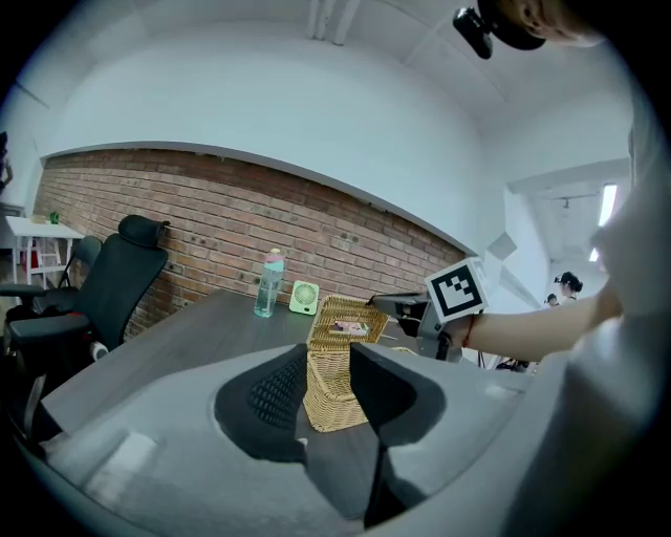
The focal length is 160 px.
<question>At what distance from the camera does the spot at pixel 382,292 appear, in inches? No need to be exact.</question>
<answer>Roughly 38 in from the viewpoint.</answer>
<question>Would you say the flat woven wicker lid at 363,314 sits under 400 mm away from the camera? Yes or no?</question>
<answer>yes</answer>
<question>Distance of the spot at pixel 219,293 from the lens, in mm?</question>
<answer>Close to 662 mm.</answer>
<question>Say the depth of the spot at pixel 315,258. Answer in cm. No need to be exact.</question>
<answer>Maybe 85 cm.</answer>
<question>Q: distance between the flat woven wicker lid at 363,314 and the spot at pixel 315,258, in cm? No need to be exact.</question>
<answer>Roughly 58 cm in a straight line.</answer>
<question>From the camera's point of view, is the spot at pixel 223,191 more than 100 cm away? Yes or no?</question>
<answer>no</answer>
